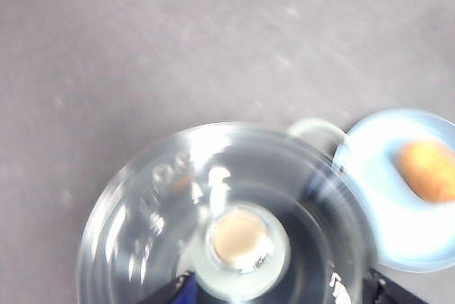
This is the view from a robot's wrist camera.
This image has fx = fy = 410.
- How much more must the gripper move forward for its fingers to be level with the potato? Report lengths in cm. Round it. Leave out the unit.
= 34
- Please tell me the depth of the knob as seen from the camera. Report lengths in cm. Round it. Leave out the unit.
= 28
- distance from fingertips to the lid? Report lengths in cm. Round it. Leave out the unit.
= 15
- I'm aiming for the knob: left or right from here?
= left
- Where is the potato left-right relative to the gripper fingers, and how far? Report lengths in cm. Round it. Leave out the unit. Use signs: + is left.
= -18
